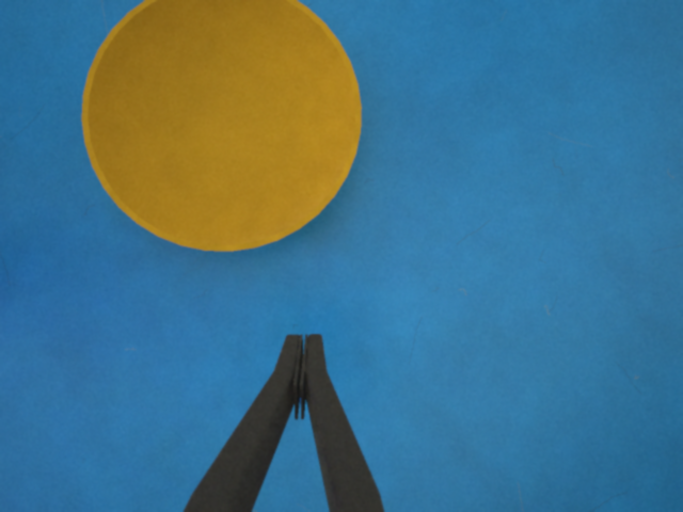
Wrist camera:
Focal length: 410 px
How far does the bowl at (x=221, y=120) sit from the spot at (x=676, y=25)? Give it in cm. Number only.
27.2
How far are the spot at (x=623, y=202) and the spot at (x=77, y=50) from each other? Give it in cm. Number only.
32.2
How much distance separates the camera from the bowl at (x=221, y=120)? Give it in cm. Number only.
22.8
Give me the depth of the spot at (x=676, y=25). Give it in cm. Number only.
24.4
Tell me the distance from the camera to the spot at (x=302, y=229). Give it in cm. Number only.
23.1
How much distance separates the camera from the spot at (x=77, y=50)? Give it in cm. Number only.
23.0
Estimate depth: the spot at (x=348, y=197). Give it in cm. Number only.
23.3
